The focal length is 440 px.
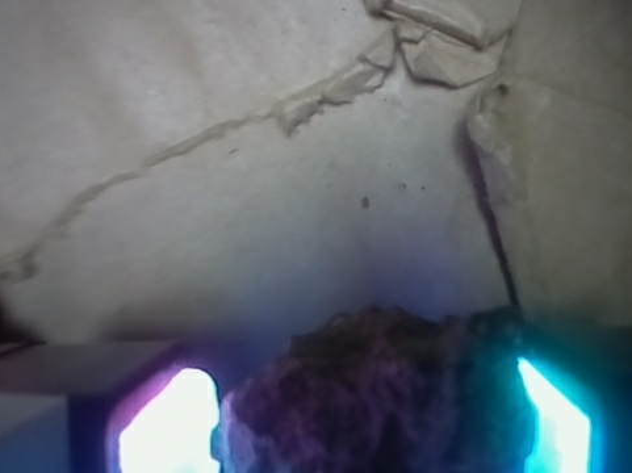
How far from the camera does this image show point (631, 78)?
0.07m

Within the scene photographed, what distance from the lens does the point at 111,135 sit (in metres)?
0.08

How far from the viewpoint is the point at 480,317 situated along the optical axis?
0.08 metres

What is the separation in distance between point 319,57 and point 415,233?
3.5 cm

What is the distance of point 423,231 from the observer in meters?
0.08

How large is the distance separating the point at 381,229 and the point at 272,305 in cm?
2.4

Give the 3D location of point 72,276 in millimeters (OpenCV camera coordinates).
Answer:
(-45, 8, 81)

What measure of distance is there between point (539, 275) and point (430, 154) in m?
0.03

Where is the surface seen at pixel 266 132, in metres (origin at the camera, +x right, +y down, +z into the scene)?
(-0.009, -0.018, 0.076)

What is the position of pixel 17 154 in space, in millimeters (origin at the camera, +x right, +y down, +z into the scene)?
(-55, -15, 78)

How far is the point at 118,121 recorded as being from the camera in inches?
3.02

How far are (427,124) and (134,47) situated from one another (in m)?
0.05

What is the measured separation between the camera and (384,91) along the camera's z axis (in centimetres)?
7.4

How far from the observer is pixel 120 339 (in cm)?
8.2

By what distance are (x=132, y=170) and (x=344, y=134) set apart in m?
0.04

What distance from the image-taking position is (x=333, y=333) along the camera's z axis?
0.259 feet

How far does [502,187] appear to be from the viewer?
0.247 ft
